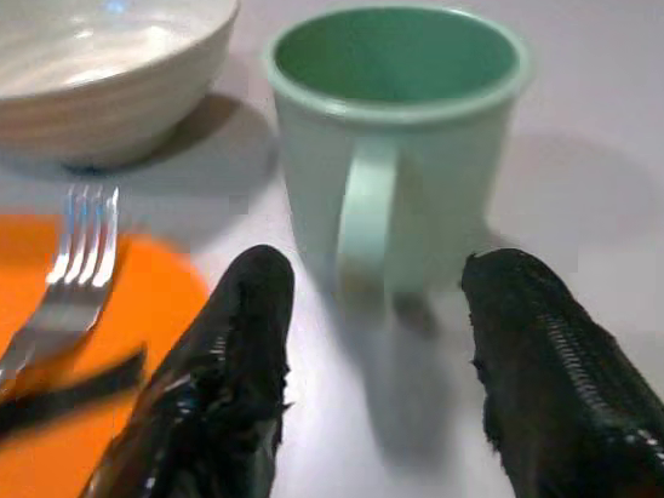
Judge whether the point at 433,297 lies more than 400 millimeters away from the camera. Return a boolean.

false

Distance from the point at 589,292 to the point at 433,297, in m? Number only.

0.06

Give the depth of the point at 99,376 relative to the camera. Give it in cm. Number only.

17

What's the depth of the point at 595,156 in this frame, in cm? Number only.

24

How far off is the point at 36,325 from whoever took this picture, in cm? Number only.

18

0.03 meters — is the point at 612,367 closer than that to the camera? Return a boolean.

false

